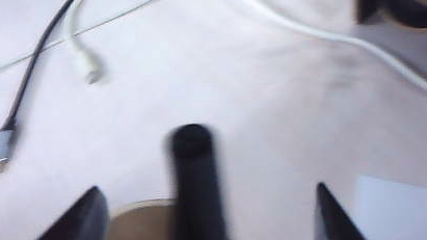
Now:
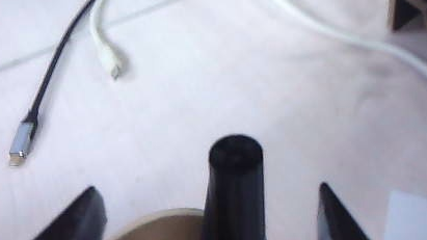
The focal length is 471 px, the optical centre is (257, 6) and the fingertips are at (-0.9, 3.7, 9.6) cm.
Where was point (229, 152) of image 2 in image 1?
[186, 139]
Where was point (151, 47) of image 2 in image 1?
[125, 50]
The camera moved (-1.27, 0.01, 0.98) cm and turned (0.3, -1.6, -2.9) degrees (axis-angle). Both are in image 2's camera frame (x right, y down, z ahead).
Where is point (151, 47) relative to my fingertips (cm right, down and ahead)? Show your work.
In image 1: (125, 50)
Lens distortion: small
With the camera's turn undone = (125, 50) rotated by (-0.3, 1.6, 2.9) degrees = (137, 46)
Parallax in x = 137 - 151 = -14 px
Pixels from centre = 137 - 257 = -120 px
Depth = (focal length * move right - pixels from centre * move ahead) / parallax = (471 * (-1.27) - (-120) * 0.98) / (-14) = (-598.17 - (-117.6)) / (-14) = -480.57 / (-14) = 34.3 cm
Right of the camera = (x - centre x) * depth / focal length = (151 - 257) * 34.3 / 471 = -7.7 cm
Down from the camera = (y - centre y) * depth / focal length = (47 - 6) * 34.3 / 471 = 3.0 cm
Offset = (right, down, depth) - fingertips = (-7.7, 3.0, 34.3) - (-0.9, 3.7, 9.6) = (-6.8, -0.7, 24.7) cm
If I closed now, would that point be between the fingertips? no
